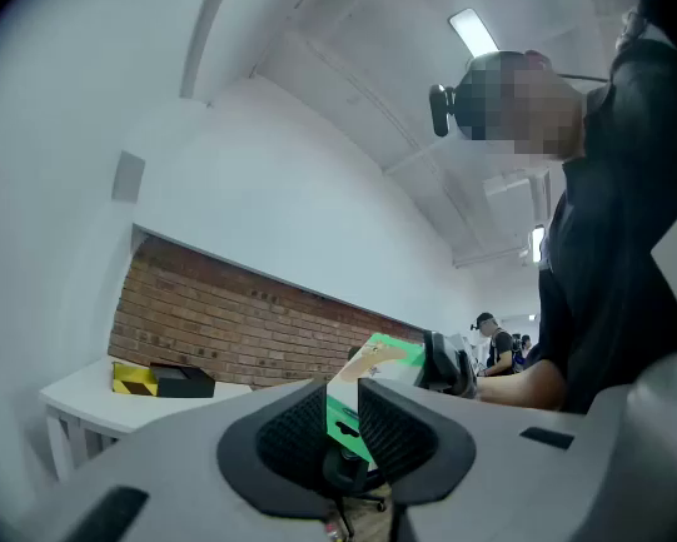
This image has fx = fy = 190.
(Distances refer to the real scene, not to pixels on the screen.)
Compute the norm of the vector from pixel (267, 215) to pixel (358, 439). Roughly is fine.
It's about 4 ft.
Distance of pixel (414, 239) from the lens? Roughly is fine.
That's 8 ft.
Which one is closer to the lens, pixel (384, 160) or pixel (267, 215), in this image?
That's pixel (267, 215).
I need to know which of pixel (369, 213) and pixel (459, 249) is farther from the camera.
Farther: pixel (459, 249)
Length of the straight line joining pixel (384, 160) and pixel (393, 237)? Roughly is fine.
Around 3 ft, point to point.
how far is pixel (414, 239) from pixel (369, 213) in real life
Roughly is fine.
About 3 ft.
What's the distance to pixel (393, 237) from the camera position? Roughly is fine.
The camera is 7 ft from pixel (393, 237).
